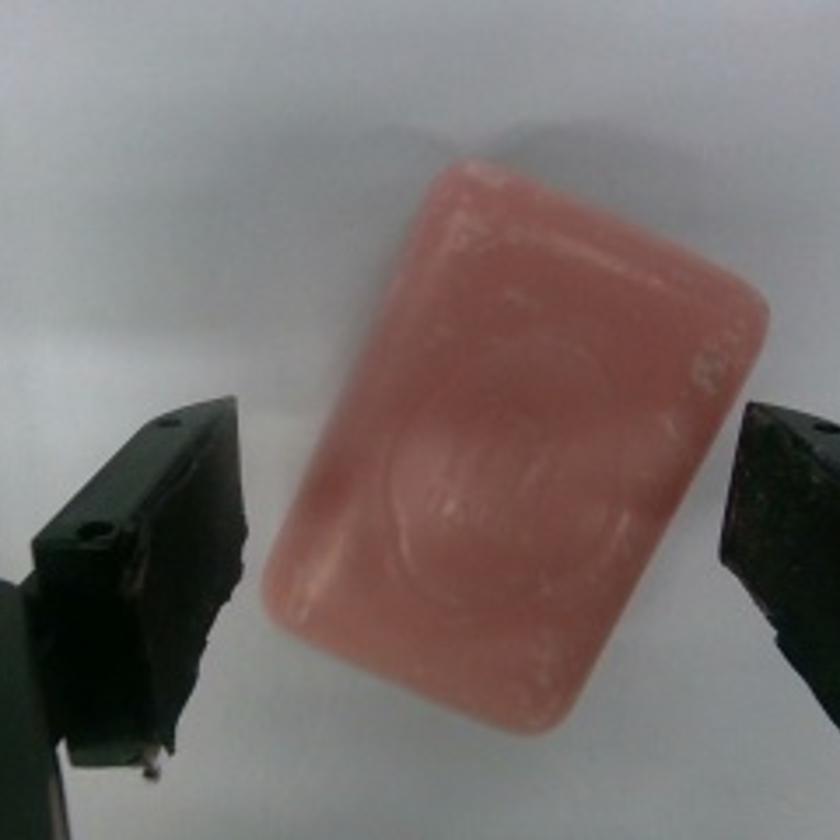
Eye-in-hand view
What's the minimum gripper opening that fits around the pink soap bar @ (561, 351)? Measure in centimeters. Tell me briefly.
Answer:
Side to side, the width of the pink soap bar @ (561, 351) is about 5.0 cm.
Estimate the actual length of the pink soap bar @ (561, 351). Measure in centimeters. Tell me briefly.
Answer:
Measured end to end, the pink soap bar @ (561, 351) is approximately 7.6 cm.
